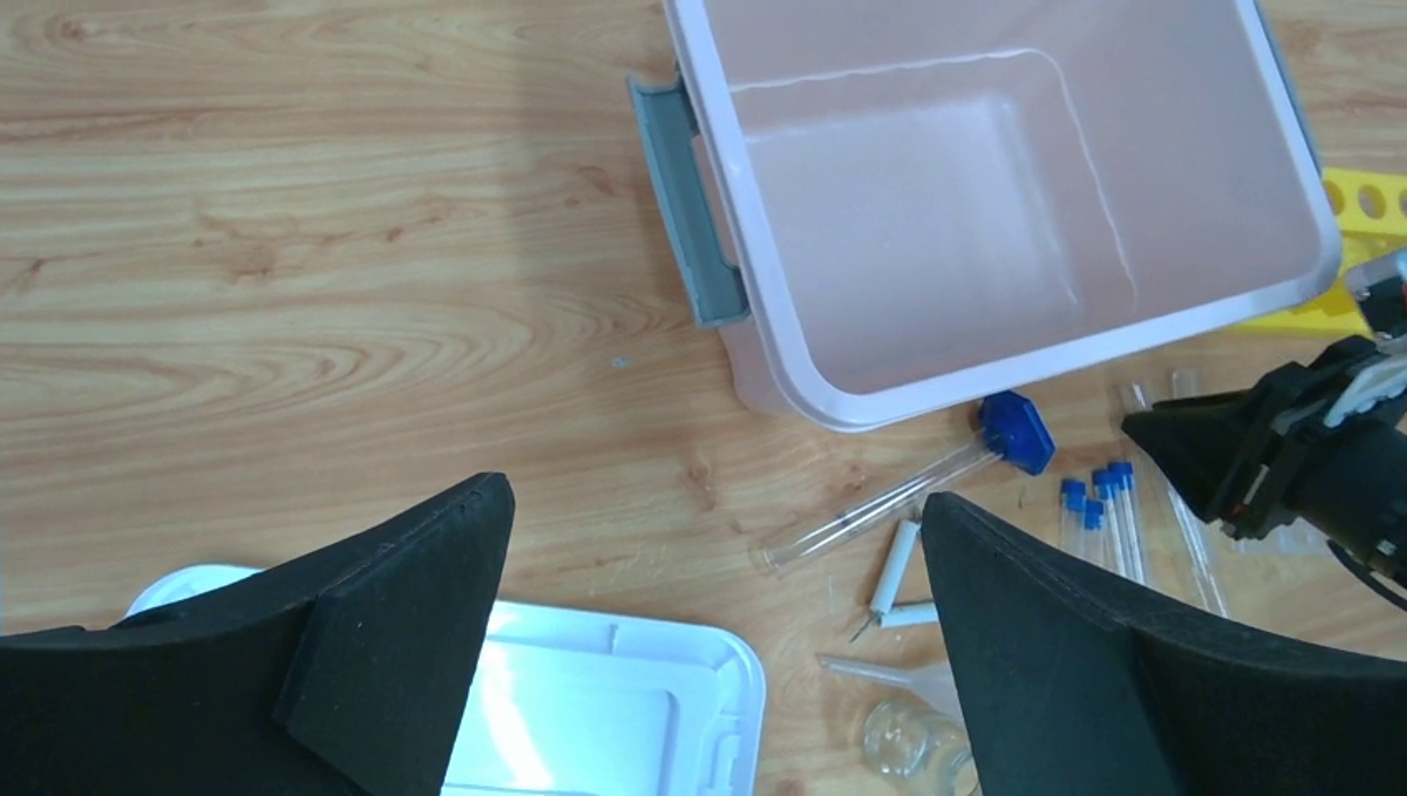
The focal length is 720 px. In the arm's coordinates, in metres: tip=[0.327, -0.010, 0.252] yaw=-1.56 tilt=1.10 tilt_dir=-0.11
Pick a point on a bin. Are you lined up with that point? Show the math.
Bin: at (994, 218)
Where the gripper would land, going straight down: (619, 532)
Gap right in the picture ≈ 0.231 m
Gap up in the picture ≈ 0.205 m
Picture right, in the arm's axes = (cos(yaw), sin(yaw)) = (cos(-1.56), sin(-1.56)) = (0.011, -1.000)
Picture up, in the arm's axes = (-sin(yaw), cos(yaw)) = (1.000, 0.011)
Move = gap right · picture right + gap up · picture up = 0.231 · (0.011, -1.000) + 0.205 · (1.000, 0.011) = (0.208, -0.229) m
Goal = tip + move = (0.327, -0.010) + (0.208, -0.229) = (0.535, -0.239) m
Length of the move = √(0.208² + (-0.229)²) = 0.309 m
Lined up (within 0.02 m)? 0.309 ≥ 0.02, so no
